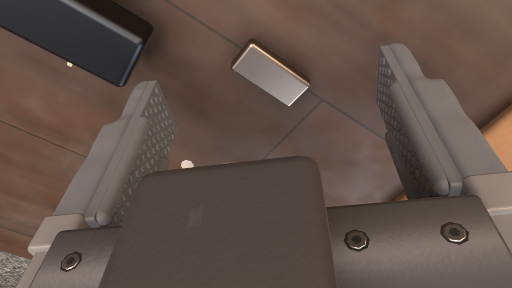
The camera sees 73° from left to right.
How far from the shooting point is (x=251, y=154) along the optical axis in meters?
0.215

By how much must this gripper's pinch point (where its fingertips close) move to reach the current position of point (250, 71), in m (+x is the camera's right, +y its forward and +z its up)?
(-0.008, 0.011, 0.011)

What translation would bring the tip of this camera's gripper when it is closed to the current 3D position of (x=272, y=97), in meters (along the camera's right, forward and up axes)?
(0.003, 0.030, 0.001)

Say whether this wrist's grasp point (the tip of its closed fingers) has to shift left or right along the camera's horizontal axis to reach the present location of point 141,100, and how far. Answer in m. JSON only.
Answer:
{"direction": "left", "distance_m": 0.053}

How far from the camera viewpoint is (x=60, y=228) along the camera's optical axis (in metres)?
0.095

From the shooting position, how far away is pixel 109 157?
11.7 cm

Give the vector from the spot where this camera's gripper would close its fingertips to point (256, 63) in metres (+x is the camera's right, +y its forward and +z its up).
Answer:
(-0.005, 0.008, 0.014)

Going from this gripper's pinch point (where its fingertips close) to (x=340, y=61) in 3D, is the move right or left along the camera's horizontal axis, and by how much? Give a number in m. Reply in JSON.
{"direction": "right", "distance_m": 0.036}

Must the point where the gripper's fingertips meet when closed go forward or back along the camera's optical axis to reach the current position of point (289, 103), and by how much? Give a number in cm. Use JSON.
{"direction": "forward", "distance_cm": 2.3}

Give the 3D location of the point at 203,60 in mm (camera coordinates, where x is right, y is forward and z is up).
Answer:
(-26, 173, 42)

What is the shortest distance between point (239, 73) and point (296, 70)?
0.028 m

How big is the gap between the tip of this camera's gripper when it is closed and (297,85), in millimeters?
22

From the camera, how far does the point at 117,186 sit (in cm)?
10.8

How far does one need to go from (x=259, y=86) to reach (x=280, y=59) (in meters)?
0.017

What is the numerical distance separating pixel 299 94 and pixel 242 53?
3.6 cm

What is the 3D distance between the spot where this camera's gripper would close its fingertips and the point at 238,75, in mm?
28

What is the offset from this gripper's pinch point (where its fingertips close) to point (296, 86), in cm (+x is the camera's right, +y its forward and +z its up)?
(1.5, 1.6, 0.4)

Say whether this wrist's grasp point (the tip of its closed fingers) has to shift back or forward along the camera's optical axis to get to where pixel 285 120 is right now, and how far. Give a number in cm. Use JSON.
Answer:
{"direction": "forward", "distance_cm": 4.0}

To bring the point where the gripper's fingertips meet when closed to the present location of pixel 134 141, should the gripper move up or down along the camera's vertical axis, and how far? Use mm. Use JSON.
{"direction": "down", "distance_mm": 23}

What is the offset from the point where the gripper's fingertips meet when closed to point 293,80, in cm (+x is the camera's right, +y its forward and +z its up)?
(1.3, 1.3, 0.7)
